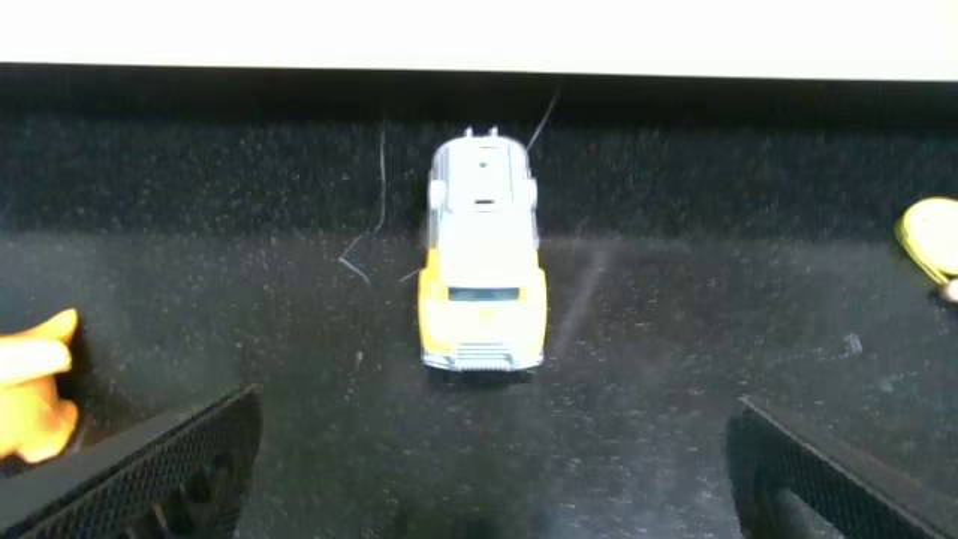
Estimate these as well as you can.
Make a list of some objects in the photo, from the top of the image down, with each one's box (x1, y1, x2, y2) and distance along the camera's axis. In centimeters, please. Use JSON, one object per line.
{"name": "yellow white toy car", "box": [418, 129, 546, 371], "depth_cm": 20.6}
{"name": "yellow white toy car", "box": [895, 198, 958, 302], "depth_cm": 28.3}
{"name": "orange toy animal", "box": [0, 310, 78, 463], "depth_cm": 21.3}

